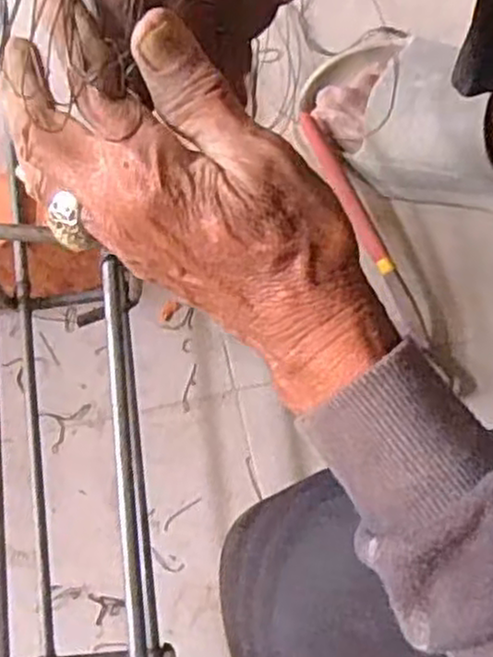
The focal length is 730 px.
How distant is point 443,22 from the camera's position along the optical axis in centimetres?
62.2

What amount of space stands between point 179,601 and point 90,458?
0.12 metres

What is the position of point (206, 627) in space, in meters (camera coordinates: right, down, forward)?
(-0.028, 0.204, 0.493)

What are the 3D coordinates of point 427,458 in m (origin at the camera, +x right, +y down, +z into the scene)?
(0.060, 0.043, 0.249)

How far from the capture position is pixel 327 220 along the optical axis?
25.3 centimetres

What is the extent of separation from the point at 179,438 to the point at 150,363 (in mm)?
58

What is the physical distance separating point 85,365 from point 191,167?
0.31 meters

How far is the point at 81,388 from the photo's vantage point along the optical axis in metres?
0.53

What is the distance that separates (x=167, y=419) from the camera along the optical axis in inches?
20.57

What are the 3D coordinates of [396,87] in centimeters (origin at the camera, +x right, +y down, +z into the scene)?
(10.4, -16.9, 53.6)

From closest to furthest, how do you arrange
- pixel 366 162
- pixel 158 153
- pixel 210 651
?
pixel 158 153 → pixel 210 651 → pixel 366 162

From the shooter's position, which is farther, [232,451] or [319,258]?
[232,451]

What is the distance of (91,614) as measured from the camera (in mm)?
484

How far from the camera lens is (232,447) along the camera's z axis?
0.52m

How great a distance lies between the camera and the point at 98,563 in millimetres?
499

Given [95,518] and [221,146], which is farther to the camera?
[95,518]

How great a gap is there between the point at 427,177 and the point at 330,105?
8.9cm

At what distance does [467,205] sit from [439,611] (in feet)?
1.26

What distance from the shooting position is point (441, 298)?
1.828 feet

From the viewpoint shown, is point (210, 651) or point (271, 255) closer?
point (271, 255)

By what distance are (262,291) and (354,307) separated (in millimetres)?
32

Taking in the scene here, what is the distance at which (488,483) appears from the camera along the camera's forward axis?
241mm

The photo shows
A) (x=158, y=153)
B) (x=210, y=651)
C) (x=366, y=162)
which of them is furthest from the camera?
(x=366, y=162)
